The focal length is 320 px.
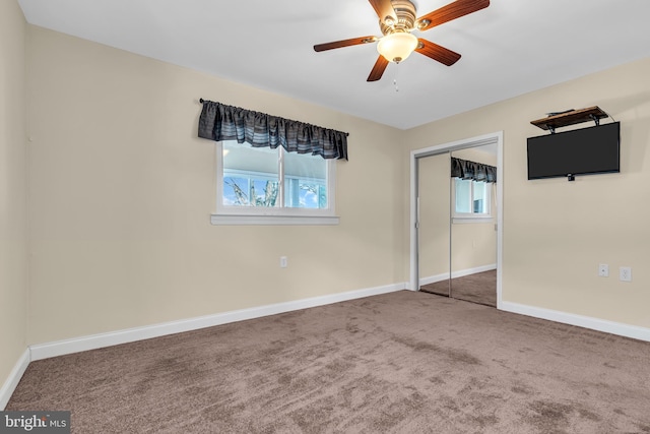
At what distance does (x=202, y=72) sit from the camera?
2992mm

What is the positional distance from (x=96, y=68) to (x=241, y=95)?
120 centimetres

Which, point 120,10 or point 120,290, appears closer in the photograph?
point 120,10

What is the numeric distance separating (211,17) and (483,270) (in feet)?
13.6

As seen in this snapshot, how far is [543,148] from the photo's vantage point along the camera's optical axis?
322 centimetres

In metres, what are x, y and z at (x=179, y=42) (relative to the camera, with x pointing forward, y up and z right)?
(2.51, 1.38, -1.15)

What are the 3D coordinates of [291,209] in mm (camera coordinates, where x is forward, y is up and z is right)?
(3596, 81, -374)

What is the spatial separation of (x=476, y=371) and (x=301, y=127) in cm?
284

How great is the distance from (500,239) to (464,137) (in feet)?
4.35

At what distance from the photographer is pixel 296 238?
3.62 meters

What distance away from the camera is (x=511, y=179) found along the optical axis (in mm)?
3547

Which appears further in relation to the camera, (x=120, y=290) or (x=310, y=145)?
(x=310, y=145)

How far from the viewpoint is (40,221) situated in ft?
7.51

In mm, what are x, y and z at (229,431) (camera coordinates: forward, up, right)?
(1503, -1016, -455)

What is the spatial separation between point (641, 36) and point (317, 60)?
8.16ft

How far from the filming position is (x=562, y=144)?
3.09 meters

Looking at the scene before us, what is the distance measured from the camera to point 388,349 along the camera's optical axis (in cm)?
248

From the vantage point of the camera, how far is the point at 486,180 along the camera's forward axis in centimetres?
406

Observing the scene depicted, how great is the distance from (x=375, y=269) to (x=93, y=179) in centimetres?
331

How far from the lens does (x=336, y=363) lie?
2227 millimetres

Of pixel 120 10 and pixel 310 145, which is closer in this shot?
pixel 120 10

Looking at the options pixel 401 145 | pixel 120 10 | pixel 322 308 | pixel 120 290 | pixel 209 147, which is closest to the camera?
pixel 120 10

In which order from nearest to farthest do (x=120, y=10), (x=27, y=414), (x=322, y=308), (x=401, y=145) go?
(x=27, y=414)
(x=120, y=10)
(x=322, y=308)
(x=401, y=145)
